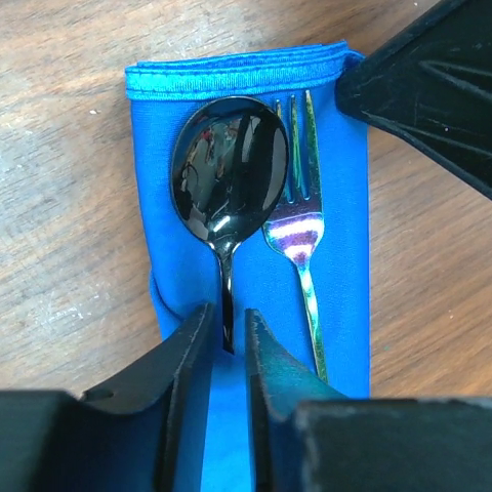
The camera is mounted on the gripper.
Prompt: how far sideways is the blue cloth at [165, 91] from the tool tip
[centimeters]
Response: Close to 1.6 cm left.

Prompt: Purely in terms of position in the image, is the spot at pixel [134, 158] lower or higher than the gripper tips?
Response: In the image, the spot at pixel [134, 158] appears higher than the gripper tips.

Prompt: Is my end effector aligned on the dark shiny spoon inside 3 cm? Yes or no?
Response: No.

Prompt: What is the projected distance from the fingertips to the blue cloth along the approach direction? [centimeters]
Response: Estimated 2.9 cm.

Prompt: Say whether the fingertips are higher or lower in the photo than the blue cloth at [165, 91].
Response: The fingertips are lower in the photo.

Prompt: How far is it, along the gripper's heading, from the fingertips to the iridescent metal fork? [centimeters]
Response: It's 2.4 cm.

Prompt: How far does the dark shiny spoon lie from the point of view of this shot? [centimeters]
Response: I'd say 12.5 cm.

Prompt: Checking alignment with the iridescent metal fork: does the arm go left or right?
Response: Right, no doubt.

